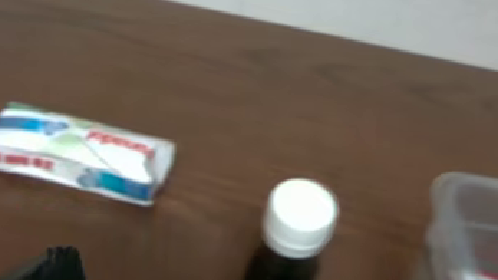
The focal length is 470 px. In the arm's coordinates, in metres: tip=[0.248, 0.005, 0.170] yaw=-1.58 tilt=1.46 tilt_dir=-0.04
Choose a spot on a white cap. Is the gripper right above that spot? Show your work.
White cap: at (299, 221)
Where the gripper would land: below the image
Gap right in the image ≈ 0.018 m
Gap up in the image ≈ 0.075 m
Image right, in the arm's axes = (cos(yaw), sin(yaw)) = (cos(-1.58), sin(-1.58)) = (-0.009, -1.000)
Image up, in the arm's axes = (-sin(yaw), cos(yaw)) = (1.000, -0.009)
Move = gap right * image right + gap up * image up = 0.018 * (-0.009, -1.000) + 0.075 * (1.000, -0.009) = (0.075, -0.019) m
Target = tip + move = (0.248, 0.005) + (0.075, -0.019) = (0.323, -0.014) m
Distance to move = sqrt(0.075^2 + (-0.019)^2) = 0.077 m
Lined up (within 0.02 m)? 0.077 >= 0.02, so no
